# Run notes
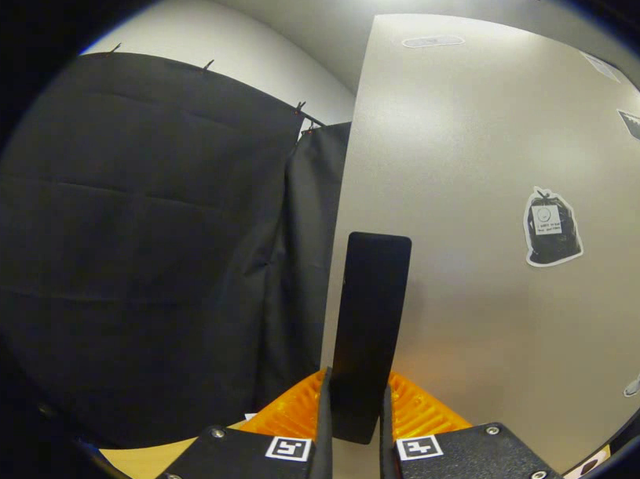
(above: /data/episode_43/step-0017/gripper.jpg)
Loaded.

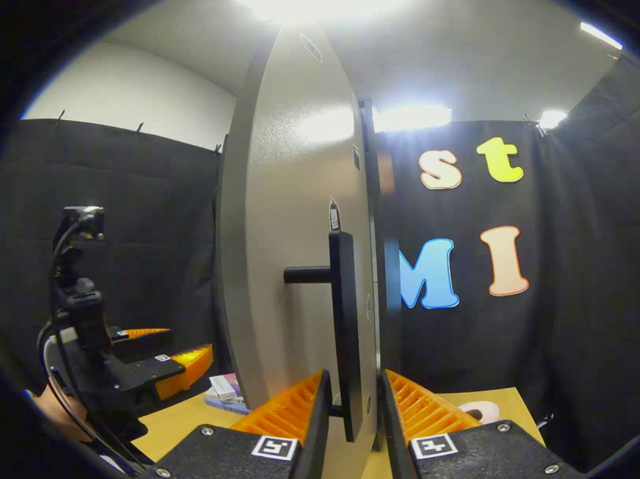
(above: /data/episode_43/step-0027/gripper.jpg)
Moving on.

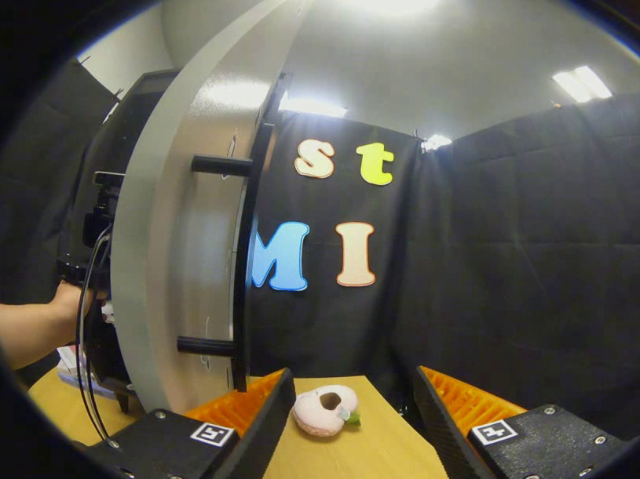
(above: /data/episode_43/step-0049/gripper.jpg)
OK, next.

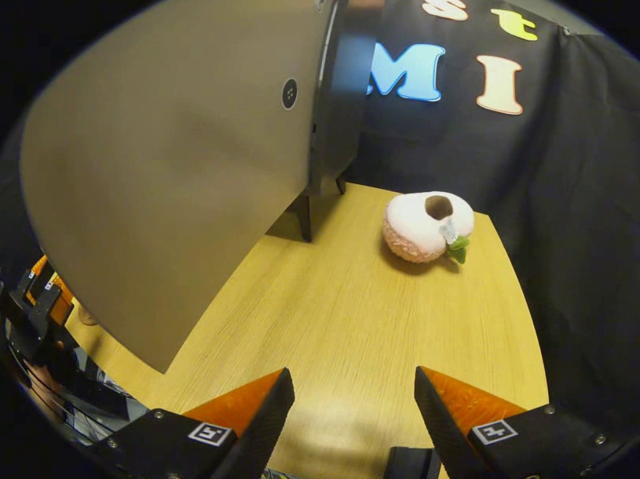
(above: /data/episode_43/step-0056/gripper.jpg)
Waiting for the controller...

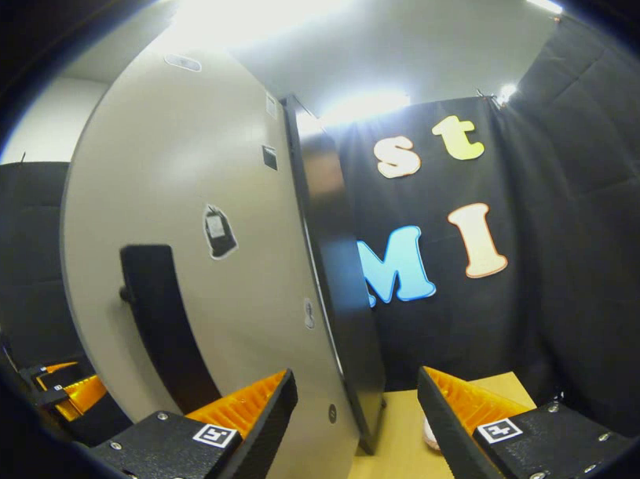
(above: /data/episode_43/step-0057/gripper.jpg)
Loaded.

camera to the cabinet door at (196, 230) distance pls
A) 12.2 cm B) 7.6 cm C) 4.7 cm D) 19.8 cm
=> D)
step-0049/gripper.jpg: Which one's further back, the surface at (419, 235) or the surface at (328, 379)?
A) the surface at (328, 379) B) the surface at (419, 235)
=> B)
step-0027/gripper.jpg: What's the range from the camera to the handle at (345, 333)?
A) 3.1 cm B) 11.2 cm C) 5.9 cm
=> B)
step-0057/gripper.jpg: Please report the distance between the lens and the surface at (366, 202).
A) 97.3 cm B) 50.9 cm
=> A)
